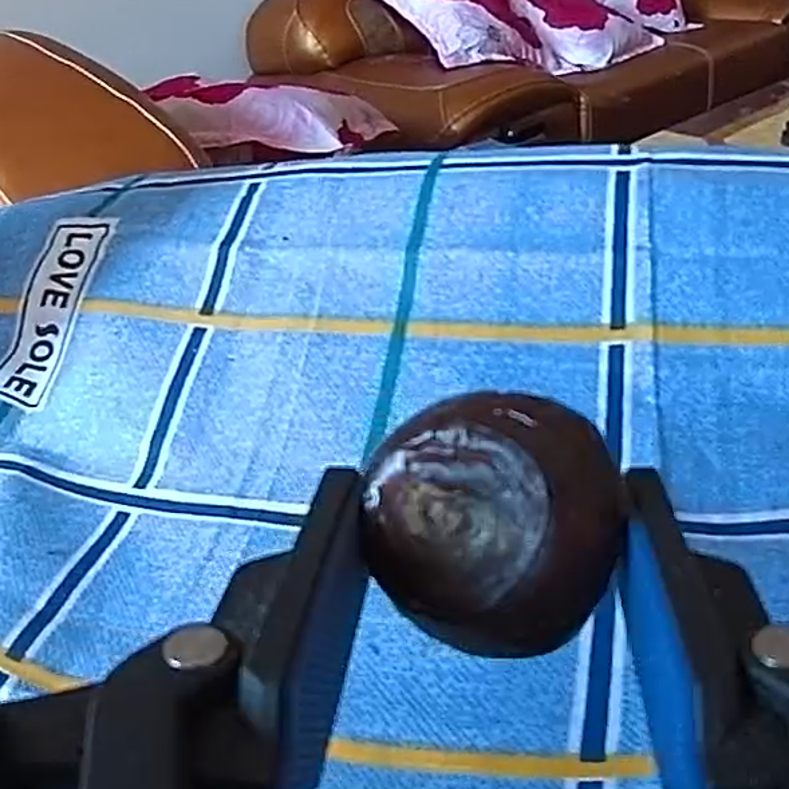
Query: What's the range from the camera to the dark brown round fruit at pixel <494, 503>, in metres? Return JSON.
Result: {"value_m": 0.103}
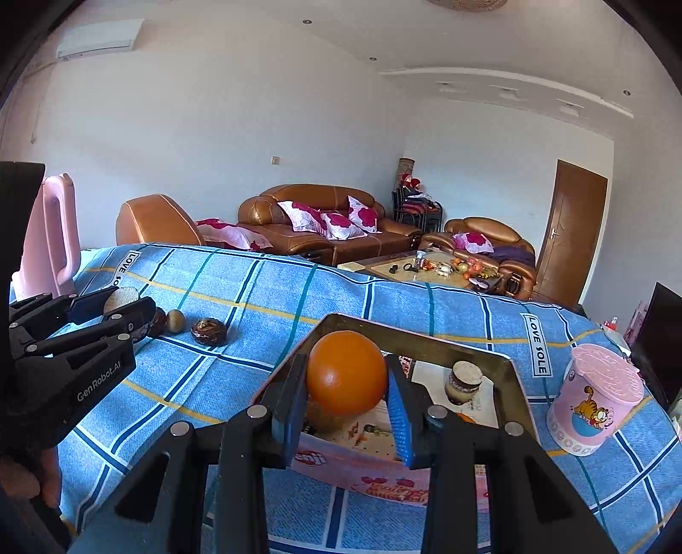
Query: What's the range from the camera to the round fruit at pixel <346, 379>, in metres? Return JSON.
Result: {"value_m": 0.098}
